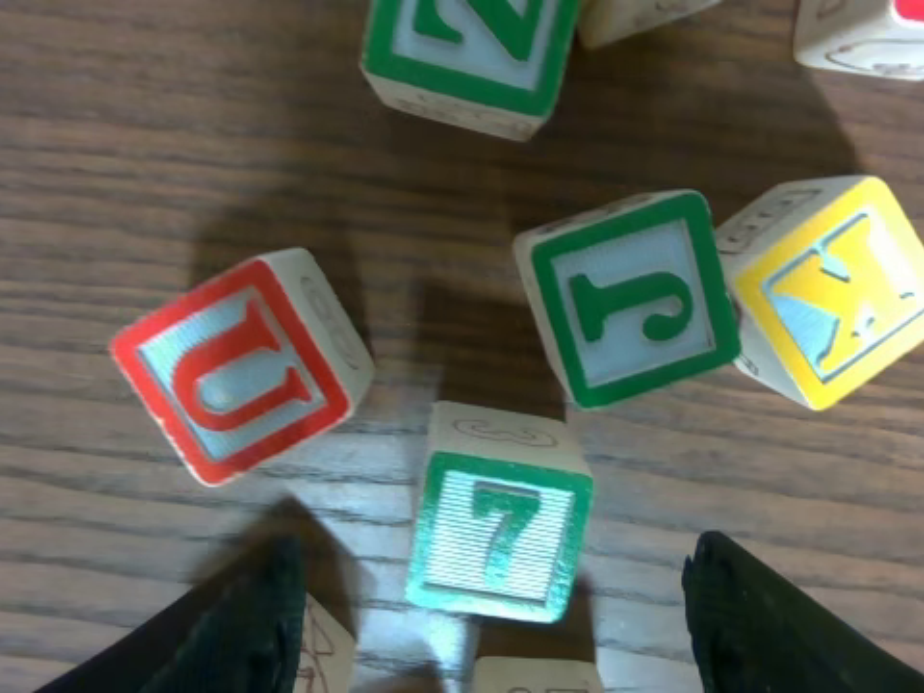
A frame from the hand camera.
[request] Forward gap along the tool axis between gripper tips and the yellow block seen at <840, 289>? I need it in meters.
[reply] About 0.028 meters.
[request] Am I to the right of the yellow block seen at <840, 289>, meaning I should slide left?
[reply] No.
